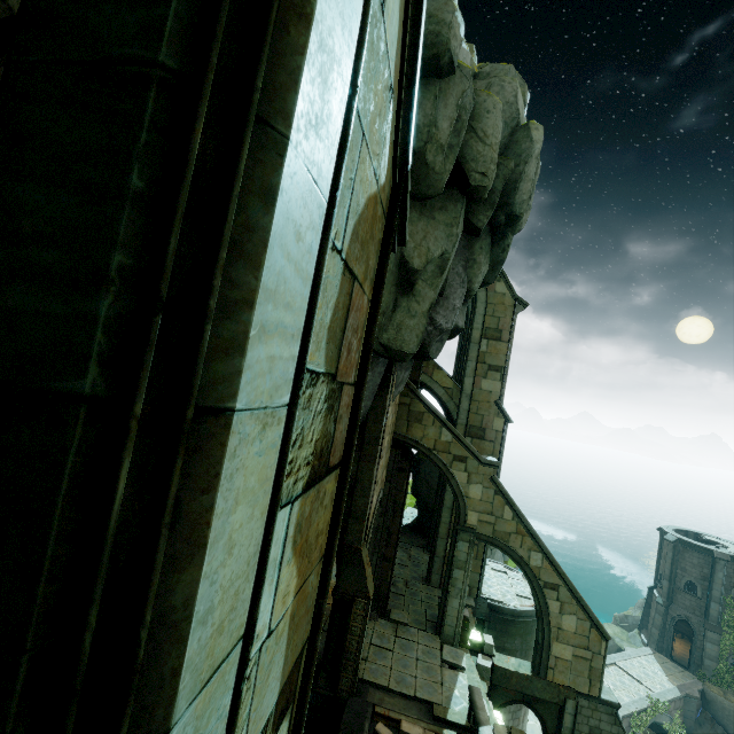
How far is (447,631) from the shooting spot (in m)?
15.0

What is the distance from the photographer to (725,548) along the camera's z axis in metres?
30.7

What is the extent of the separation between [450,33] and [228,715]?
39.8 ft

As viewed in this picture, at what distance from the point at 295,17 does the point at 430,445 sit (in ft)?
51.4

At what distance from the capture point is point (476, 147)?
35.2ft

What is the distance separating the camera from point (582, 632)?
14.2 m

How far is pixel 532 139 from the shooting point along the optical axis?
42.1 ft

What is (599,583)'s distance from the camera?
77688 millimetres

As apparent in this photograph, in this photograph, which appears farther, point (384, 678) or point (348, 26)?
point (384, 678)

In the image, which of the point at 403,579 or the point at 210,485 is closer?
the point at 210,485

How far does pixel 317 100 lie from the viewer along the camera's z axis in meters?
1.18

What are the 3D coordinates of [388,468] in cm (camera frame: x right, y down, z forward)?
(93, 444, 1605)

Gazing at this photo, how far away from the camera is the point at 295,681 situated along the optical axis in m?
2.61

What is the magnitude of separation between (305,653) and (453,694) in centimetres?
1341

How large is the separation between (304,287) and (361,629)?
13.4 m

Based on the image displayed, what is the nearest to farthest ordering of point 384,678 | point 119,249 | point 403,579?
point 119,249 < point 384,678 < point 403,579

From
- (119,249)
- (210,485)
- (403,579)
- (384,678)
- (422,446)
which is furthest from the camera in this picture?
(403,579)

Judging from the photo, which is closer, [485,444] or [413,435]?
[413,435]

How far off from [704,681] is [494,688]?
88.3ft

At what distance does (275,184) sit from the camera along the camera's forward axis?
1.03 meters

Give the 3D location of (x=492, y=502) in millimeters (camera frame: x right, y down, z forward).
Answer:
(5194, 5621, 15180)

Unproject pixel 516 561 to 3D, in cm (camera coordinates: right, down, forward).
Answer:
(609, 791, 1494)

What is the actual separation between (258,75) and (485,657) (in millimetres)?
19315
